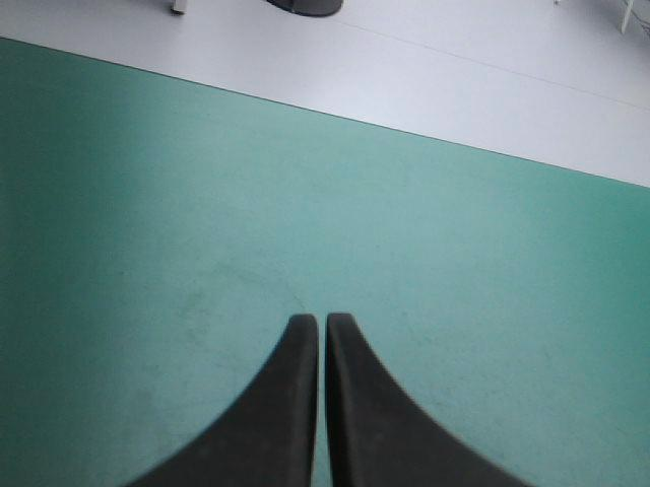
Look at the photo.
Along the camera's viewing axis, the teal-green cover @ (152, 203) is 16.6 inches out.
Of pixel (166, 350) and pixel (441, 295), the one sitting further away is pixel (441, 295).
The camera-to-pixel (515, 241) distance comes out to 21.7 inches.
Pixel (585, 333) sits 19.7 inches from the camera.
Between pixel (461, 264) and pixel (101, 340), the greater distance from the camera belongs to pixel (461, 264).
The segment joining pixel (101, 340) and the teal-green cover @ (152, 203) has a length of 4.9 inches.
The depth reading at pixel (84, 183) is 16.2 inches.
